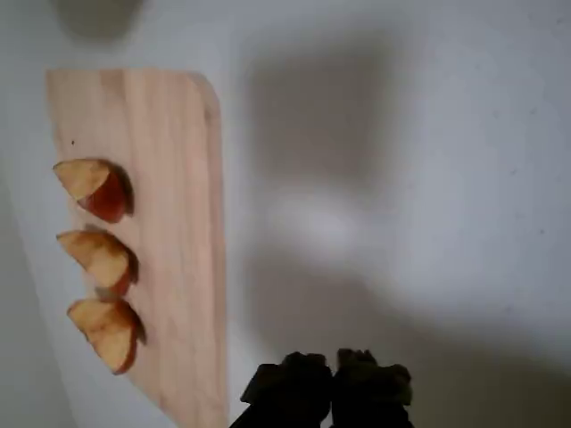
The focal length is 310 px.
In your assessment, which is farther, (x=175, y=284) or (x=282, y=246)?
(x=175, y=284)

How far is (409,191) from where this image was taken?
7.7 cm

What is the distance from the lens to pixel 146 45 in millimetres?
118

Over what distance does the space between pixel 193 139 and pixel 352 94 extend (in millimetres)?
60

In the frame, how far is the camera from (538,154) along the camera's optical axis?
0.060 meters

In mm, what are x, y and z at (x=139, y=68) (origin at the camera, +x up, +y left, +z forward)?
(66, 48, 123)

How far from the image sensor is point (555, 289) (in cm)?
6.5

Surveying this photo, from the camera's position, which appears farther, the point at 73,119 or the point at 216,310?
the point at 73,119

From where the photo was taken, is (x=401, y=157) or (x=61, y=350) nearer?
(x=401, y=157)

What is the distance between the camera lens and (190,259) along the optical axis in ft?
0.451

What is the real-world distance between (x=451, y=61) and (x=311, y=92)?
33 millimetres

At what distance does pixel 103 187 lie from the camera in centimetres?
13.6

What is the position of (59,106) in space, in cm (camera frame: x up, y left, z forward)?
(7.0, 11.0, 17.0)

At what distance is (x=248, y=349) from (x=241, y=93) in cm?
10.4

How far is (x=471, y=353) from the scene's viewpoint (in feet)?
0.263

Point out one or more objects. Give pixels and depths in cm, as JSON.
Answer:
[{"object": "board", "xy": [179, 224], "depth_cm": 13.4}]

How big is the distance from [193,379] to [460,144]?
0.161 m

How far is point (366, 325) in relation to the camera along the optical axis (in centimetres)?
9.7
